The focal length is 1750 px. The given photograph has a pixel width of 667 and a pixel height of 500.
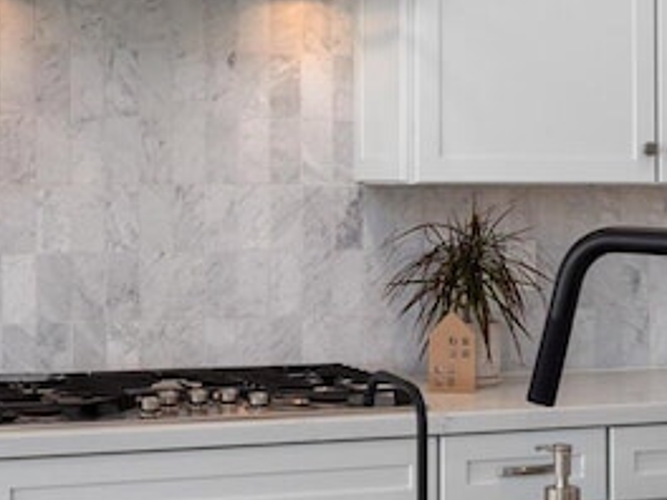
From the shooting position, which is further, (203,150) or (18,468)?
(203,150)

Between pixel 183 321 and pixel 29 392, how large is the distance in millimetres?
552

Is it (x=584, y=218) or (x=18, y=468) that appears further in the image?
(x=584, y=218)

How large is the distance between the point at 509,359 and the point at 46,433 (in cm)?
137

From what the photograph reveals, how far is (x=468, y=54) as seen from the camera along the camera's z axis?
12.4 feet

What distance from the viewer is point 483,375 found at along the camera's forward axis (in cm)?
390

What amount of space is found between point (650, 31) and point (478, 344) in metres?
0.81

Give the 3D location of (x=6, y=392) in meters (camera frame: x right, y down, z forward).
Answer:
(-0.65, 0.28, 3.48)

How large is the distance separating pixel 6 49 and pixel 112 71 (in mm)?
237

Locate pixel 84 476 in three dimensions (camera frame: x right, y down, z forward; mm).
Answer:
(-456, 414, 3226)

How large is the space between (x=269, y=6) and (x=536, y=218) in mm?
844

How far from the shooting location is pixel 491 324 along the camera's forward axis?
3904 millimetres

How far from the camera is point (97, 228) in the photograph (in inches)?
152

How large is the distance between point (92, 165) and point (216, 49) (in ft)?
1.27

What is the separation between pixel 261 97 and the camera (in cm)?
399

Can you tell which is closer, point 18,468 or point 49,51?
point 18,468

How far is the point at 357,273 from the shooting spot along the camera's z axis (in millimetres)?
4081

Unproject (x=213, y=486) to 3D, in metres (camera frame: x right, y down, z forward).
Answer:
(-0.23, 0.45, 3.32)

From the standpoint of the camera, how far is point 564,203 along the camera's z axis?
14.0 ft

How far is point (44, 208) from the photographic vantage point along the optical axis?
382 centimetres

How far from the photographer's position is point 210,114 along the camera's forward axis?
12.9 feet
